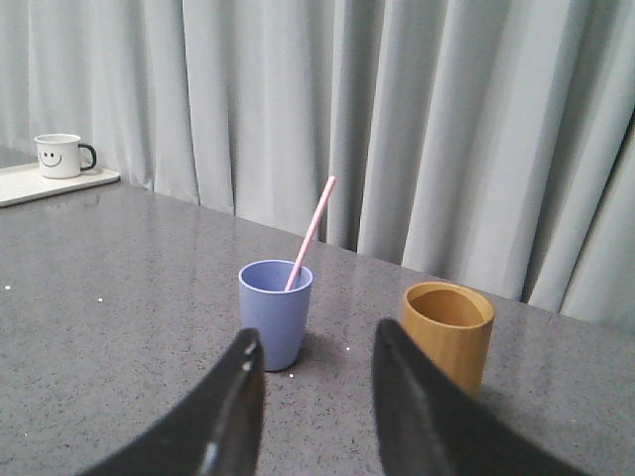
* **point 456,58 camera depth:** 26.9 in
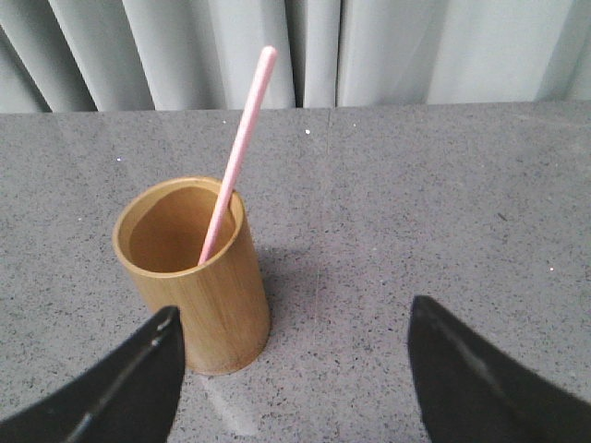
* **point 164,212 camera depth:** 12.2 in
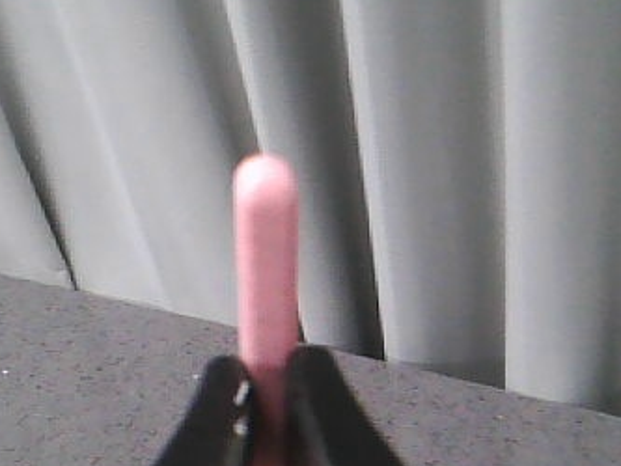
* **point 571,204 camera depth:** 20.8 in
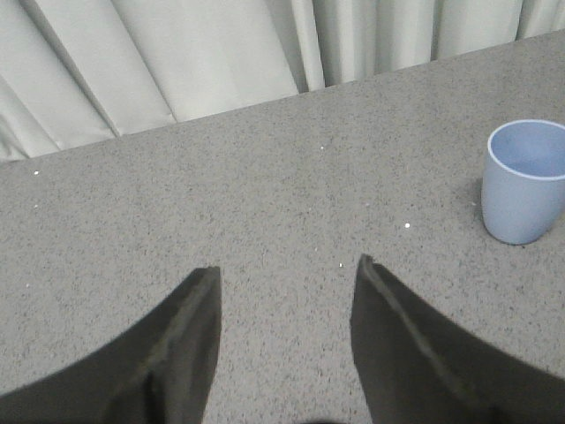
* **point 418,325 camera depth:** 3.3 in
